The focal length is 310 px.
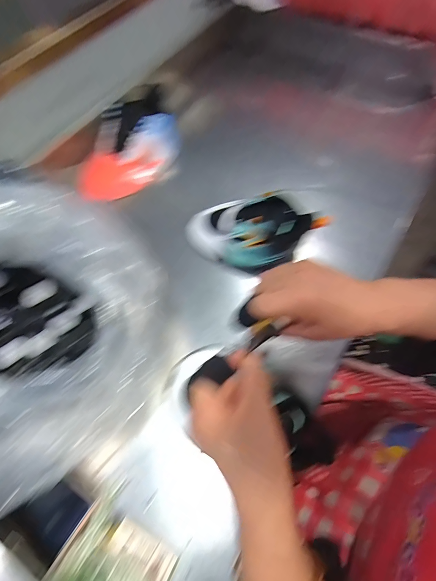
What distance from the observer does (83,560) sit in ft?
0.98

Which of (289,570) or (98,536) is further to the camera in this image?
(98,536)

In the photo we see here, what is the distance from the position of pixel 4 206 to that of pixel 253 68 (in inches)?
27.38

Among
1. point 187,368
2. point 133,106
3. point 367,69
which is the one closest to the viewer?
point 187,368

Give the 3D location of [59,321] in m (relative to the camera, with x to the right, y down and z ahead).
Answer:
(-0.167, 0.033, 0.324)

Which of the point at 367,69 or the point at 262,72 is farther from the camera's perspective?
the point at 262,72

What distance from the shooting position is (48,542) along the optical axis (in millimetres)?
310

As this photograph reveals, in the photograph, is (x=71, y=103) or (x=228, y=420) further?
(x=71, y=103)

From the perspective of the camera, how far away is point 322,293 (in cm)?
27.0

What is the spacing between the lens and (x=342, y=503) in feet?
1.05

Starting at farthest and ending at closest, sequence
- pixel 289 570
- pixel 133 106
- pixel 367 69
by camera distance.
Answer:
1. pixel 367 69
2. pixel 133 106
3. pixel 289 570

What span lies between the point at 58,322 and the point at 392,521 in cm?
35.1

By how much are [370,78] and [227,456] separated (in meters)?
0.82

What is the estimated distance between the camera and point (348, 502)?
31.8cm

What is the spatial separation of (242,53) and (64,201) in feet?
2.16

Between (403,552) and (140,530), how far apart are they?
0.781ft

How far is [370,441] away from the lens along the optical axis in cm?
35.6

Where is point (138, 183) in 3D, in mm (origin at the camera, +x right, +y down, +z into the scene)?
(-140, -188, 540)

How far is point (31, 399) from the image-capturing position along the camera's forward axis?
0.27 metres

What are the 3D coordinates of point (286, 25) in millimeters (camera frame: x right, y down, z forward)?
(140, -542, 630)

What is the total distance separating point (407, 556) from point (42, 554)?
0.32 metres

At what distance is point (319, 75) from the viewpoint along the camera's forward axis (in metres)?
0.69

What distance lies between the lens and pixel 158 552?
306 millimetres
